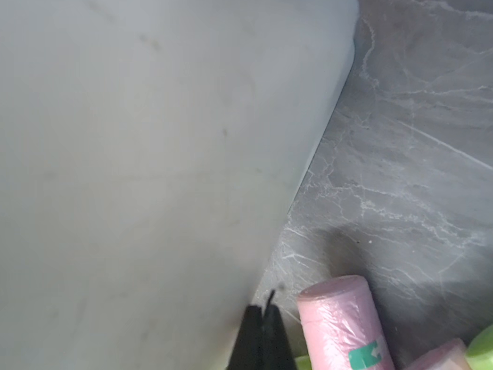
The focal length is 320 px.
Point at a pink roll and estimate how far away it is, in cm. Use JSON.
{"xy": [340, 322], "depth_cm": 18.9}
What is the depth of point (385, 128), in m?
0.222
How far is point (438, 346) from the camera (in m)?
0.191
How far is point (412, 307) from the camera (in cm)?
20.2
